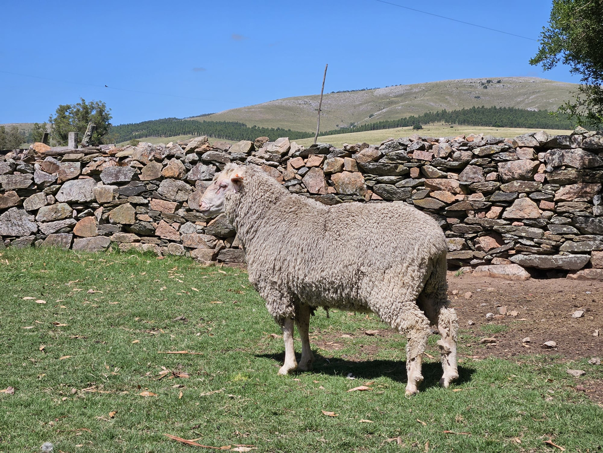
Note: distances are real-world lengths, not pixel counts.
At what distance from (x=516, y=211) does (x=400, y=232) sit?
18.2ft

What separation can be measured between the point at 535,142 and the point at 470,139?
3.72ft

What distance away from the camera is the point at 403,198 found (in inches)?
393

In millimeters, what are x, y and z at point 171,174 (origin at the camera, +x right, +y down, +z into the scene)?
(-2774, -1117, 11062)

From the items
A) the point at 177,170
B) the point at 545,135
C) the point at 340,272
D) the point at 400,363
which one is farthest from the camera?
the point at 177,170

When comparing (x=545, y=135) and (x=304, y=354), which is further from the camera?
(x=545, y=135)

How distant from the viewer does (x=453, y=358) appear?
4.70 metres

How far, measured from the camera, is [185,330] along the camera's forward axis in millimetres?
6672

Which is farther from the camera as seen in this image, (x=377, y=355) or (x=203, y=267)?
(x=203, y=267)

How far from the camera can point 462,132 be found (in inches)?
1487

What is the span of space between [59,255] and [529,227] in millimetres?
9208

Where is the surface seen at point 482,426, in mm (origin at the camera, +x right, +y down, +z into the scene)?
(1347, 1489, 3865)

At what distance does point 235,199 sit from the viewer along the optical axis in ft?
18.3

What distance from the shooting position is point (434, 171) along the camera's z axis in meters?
9.76

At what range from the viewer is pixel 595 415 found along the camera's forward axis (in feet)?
13.0

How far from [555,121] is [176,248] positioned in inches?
1793

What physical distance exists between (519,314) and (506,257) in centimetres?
268

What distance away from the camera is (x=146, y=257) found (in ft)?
36.3

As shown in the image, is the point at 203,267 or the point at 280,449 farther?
the point at 203,267

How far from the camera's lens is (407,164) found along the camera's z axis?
9.94m

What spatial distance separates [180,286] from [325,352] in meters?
3.70

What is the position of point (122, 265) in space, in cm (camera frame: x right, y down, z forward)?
(-352, 76, 1017)

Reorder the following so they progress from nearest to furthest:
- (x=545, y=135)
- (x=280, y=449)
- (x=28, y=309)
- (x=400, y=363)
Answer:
(x=280, y=449) → (x=400, y=363) → (x=28, y=309) → (x=545, y=135)
